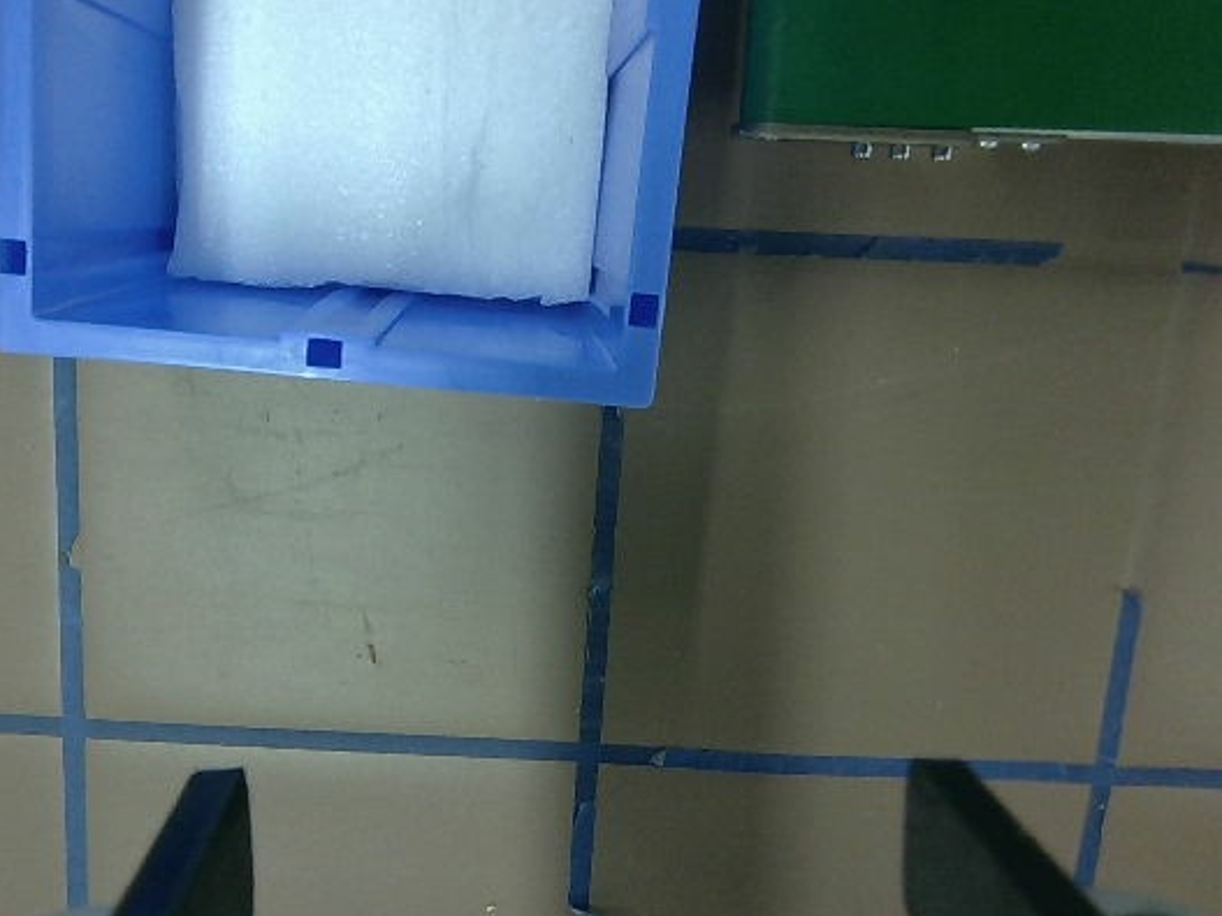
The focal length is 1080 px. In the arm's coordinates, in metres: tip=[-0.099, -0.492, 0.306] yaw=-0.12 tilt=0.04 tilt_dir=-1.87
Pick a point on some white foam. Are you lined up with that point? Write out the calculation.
White foam: at (395, 8)
Where the gripper would land: (524, 434)
Error right in the image ≈ -0.047 m
Error up in the image ≈ 0.170 m
Image right, in the arm's axes = (cos(yaw), sin(yaw)) = (cos(-0.12), sin(-0.12)) = (0.993, -0.120)
Image up, in the arm's axes = (-sin(yaw), cos(yaw)) = (0.120, 0.993)
Move = error right × image right + error up × image up = -0.047 × (0.993, -0.120) + 0.170 × (0.120, 0.993) = (-0.026, 0.174) m
New position = tip + move = (-0.099, -0.492) + (-0.026, 0.174) = (-0.125, -0.318) m
Length of the move = √((-0.026)² + 0.174²) = 0.176 m
Lined up (within 0.02 m)? 0.176 ≥ 0.02, so no
